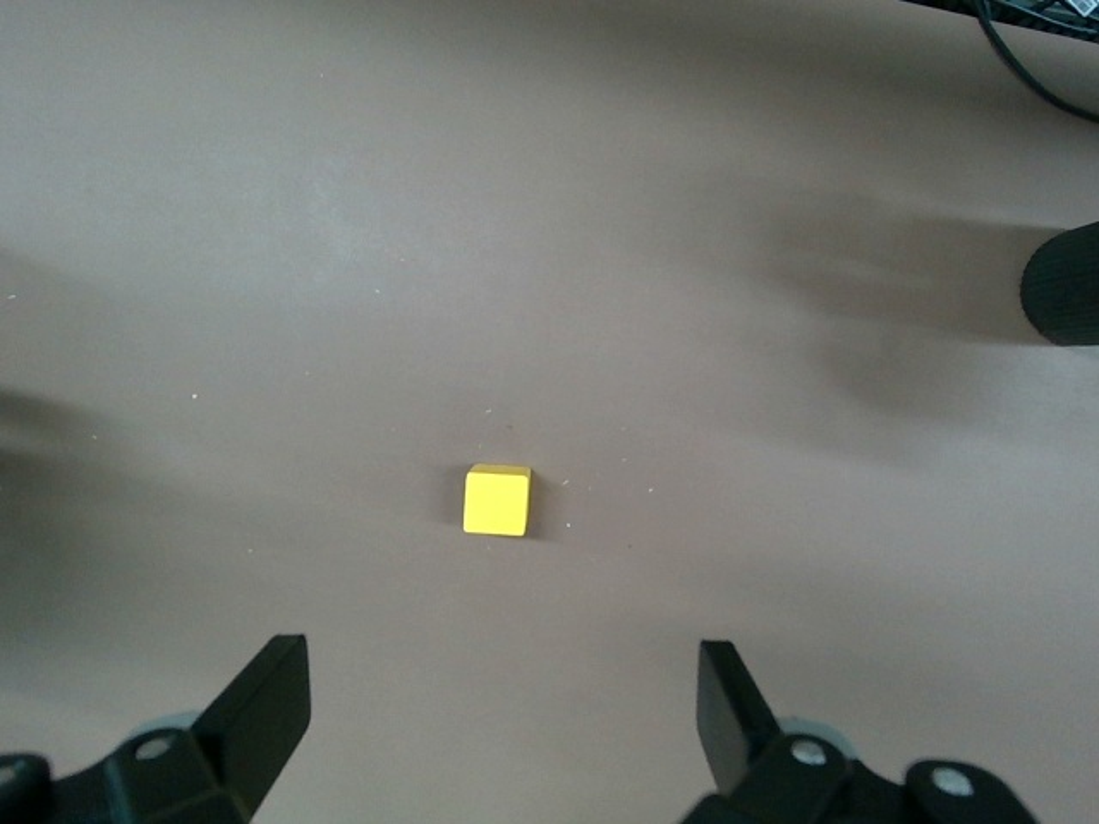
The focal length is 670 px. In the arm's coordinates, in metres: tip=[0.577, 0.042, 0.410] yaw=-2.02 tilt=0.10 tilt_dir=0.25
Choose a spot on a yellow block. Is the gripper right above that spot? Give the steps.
Yellow block: pixel (498, 490)
Where the gripper would land: (567, 463)
Gap right in the image: about -0.053 m
Gap up in the image: about -0.016 m
Image right, in the arm's axes = (cos(yaw), sin(yaw)) = (cos(-2.02), sin(-2.02)) = (-0.434, -0.901)
Image up, in the arm's axes = (-sin(yaw), cos(yaw)) = (0.901, -0.434)
Move = gap right * image right + gap up * image up = -0.053 * (-0.434, -0.901) + (-0.016) * (0.901, -0.434) = (0.009, 0.055) m
Target = tip + move = (0.577, 0.042) + (0.009, 0.055) = (0.586, 0.097) m
Length of the move = sqrt(0.009^2 + 0.055^2) = 0.056 m
Lined up (within 0.02 m)? 0.056 >= 0.02, so no
